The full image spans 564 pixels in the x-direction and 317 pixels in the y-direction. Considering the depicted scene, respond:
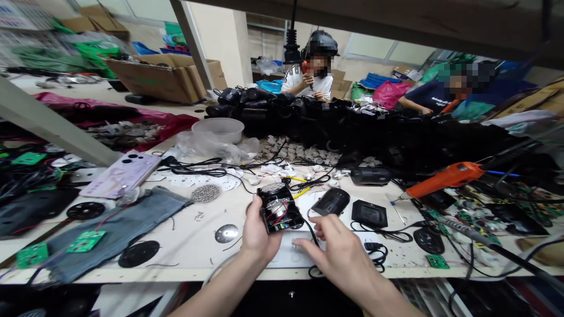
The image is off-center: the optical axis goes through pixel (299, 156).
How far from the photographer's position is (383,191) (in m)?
0.482

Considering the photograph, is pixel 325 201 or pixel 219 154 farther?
pixel 219 154

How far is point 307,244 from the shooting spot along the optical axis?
0.736ft

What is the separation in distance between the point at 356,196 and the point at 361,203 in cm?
7.0

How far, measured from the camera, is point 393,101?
2161 millimetres

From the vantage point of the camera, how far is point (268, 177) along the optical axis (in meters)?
0.457

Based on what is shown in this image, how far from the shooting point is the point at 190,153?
438 millimetres

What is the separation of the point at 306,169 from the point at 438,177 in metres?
0.341

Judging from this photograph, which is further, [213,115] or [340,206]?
[213,115]

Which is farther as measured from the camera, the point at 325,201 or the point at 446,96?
the point at 446,96

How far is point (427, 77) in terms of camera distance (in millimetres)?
2069

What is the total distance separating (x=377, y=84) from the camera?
7.526 feet

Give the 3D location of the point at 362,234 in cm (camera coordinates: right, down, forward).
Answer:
(15.0, 24.7, 33.4)

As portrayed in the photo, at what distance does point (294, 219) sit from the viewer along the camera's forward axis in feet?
0.905

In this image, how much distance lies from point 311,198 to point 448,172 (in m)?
0.325

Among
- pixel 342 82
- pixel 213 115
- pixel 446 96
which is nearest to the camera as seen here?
pixel 213 115

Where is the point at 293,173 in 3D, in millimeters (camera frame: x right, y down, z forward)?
(-21, 69, 454)

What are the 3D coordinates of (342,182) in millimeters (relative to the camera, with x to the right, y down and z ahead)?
(152, 119, 495)

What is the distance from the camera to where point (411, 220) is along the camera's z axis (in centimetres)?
40.9

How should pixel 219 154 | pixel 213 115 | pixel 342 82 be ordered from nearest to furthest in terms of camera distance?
pixel 219 154
pixel 213 115
pixel 342 82

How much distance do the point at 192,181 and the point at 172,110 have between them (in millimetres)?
653

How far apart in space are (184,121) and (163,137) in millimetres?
114

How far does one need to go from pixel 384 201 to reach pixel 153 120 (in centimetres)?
105.6
